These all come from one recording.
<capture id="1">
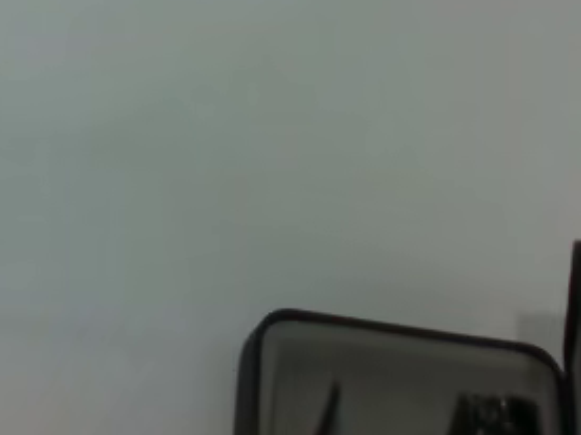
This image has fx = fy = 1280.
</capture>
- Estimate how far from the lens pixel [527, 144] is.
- Estimated at 0.359 m.
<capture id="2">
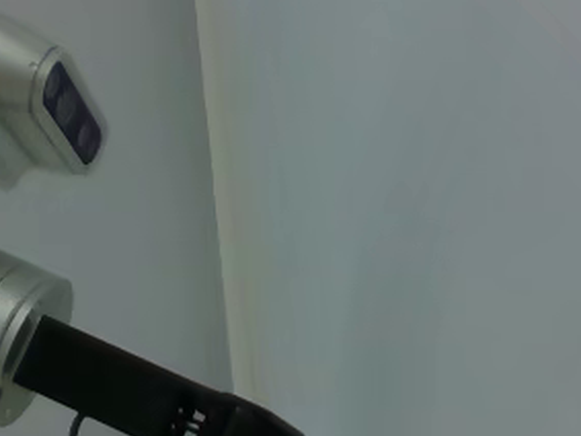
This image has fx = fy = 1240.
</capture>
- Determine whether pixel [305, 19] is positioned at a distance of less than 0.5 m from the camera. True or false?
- False.
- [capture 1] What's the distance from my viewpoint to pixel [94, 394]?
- Looks like 0.298 m.
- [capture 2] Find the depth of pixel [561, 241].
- Estimated at 0.696 m.
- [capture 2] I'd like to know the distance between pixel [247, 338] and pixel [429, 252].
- I get 0.244 m.
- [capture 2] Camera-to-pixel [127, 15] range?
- The camera is 0.924 m from pixel [127, 15].
